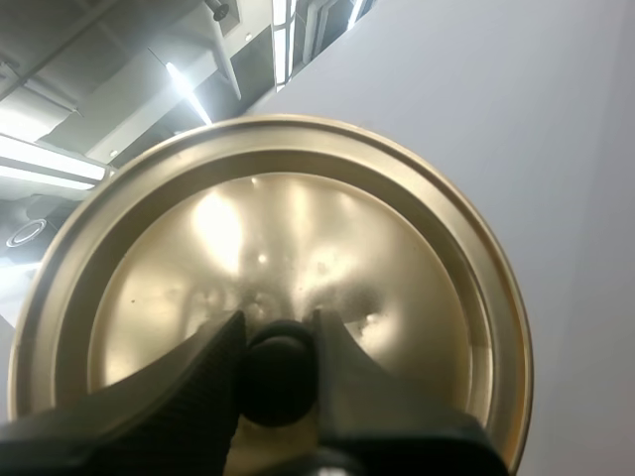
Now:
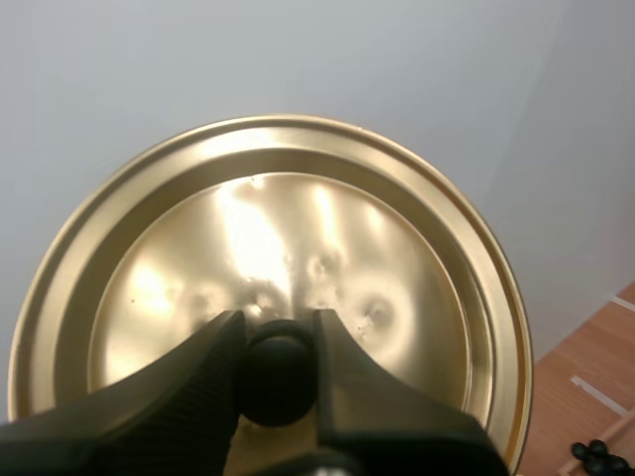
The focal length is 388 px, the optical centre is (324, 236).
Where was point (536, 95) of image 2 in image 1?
[601, 169]
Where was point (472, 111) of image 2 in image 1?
[540, 194]
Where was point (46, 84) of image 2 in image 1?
hidden
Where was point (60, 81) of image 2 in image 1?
hidden
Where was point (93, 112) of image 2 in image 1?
hidden
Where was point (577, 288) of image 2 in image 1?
out of view
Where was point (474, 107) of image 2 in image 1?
[541, 191]
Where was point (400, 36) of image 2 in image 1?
[460, 151]
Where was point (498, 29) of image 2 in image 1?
[546, 125]
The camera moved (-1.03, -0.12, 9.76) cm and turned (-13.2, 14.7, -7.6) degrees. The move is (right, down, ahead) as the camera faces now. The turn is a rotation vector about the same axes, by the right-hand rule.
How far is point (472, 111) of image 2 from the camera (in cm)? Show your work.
Same point in image 1: (540, 194)
Lens distortion: small
Corrected for the turn = (540, 194) rotated by (13.2, -14.7, 7.6) degrees = (439, 130)
Shift in x = 439 - 472 = -33 px
Pixels from centre = 439 - 324 = 115 px
Depth = (focal length * move right - pixels from centre * move ahead) / shift = (388 * (-1.03) - 115 * 9.76) / (-33) = (-399.64 - 1122.4) / (-33) = -1522.04 / (-33) = 46.1 cm
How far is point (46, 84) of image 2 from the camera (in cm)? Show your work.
Same point in image 1: hidden, so can't triangulate
Depth by eye: about 32.2 cm
